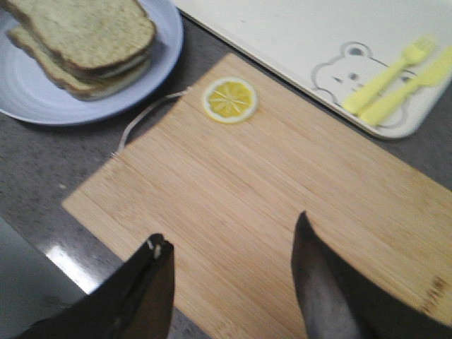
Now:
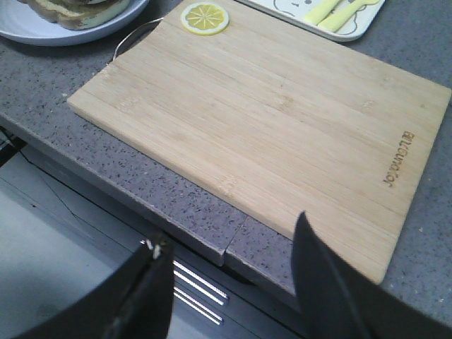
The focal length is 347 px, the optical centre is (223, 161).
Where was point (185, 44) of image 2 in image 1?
[200, 134]
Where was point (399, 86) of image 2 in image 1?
[442, 215]
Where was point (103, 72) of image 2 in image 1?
[106, 168]
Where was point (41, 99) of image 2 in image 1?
[36, 189]
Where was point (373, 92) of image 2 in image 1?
[411, 221]
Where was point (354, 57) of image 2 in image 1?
[392, 168]
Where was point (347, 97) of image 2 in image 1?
[379, 224]
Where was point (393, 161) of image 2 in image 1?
hidden
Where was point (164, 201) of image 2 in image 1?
out of view
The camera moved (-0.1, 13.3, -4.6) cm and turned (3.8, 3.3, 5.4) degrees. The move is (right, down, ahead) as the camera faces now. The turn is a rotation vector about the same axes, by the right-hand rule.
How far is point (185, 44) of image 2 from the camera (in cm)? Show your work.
Same point in image 1: (200, 134)
Lens distortion: small
With the camera's turn undone = (200, 134) rotated by (-3.8, -3.3, -5.4) degrees = (179, 160)
Disparity in y = 160 - 44 = 116 px
Pixels from centre = 160 - 161 = -1 px
Depth = (focal length * move down - pixels from centre * move ahead) / disparity = (347 * 13.3 - (-1) * (-4.6)) / 116 = (4615.1 - 4.6) / 116 = 4610.5 / 116 = 39.7 cm
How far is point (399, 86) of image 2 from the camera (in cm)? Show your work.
Same point in image 1: (442, 215)
Lens distortion: small
With the camera's turn undone = (442, 215) rotated by (-3.8, -3.3, -5.4) degrees = (422, 217)
Disparity in y = 217 - 86 = 131 px
Pixels from centre = 217 - 161 = 56 px
Depth = (focal length * move down - pixels from centre * move ahead) / disparity = (347 * 13.3 - 56 * (-4.6)) / 131 = (4615.1 - (-257.6)) / 131 = 4872.7 / 131 = 37.2 cm
